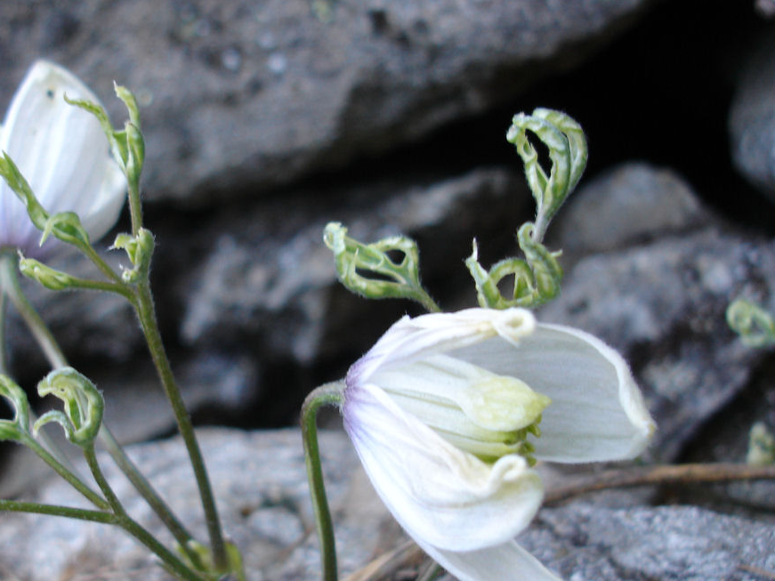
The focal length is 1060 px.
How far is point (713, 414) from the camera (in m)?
0.224
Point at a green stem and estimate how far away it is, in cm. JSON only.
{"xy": [103, 433], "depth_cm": 17.2}
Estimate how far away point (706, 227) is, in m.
0.248
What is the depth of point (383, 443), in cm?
13.7
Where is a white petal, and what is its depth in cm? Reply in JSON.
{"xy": [575, 393], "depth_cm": 14.1}
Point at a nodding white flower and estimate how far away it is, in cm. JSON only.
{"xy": [486, 436], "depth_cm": 13.2}
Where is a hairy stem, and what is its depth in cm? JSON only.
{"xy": [322, 513], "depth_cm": 15.3}
